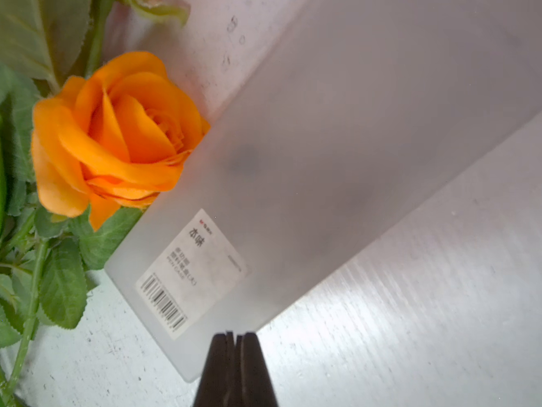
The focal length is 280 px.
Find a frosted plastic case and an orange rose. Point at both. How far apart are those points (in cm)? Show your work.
Frosted plastic case: at (391, 85), depth ≈ 8.9 cm
Orange rose: at (118, 132), depth ≈ 10.0 cm
Offset in the image plane ≈ 9.4 cm
Depth offset = 10.0 − 8.9 = 1.1 cm
Distance = √(offset in the image plane² + depth offset²) = √(9.4² + 1.1²) = 9.5 cm
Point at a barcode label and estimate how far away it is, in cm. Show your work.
Position in the image: (162, 301)
Edge pixels: (145, 280), (180, 326)
Span in pixels = √((180 − 145)² + (326 − 280)²) = 58 px
Real span ≈ 2.6 cm
Depth = focal length × real span ÷ span in pixels = 280 × 2.6 ÷ 58 = 12.6 cm
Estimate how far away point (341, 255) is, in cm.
10.2
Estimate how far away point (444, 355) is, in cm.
11.8
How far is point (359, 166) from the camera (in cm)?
9.5
